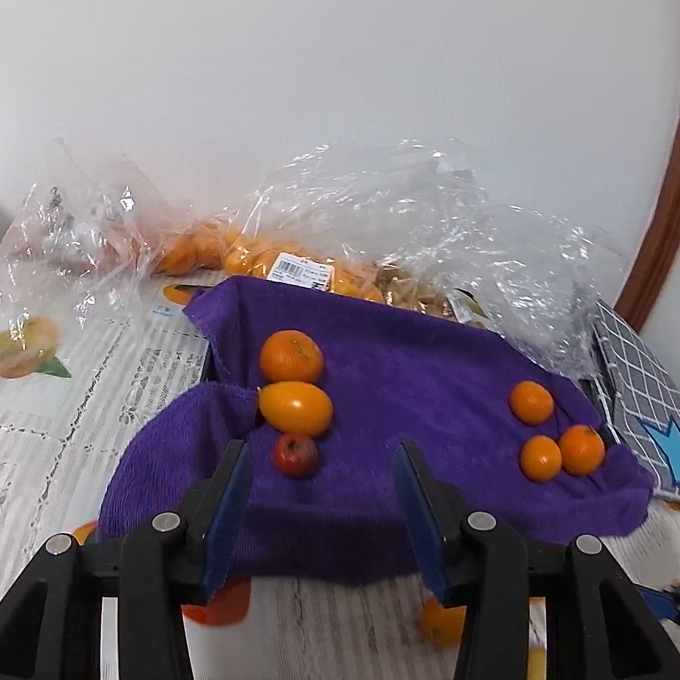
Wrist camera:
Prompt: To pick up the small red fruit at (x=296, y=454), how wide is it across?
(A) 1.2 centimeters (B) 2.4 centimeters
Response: (B) 2.4 centimeters

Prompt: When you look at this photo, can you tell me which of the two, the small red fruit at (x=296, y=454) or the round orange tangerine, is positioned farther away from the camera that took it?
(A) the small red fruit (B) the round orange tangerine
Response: (B) the round orange tangerine

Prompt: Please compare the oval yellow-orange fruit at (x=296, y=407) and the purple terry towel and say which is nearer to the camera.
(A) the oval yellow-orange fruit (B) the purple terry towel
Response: (A) the oval yellow-orange fruit

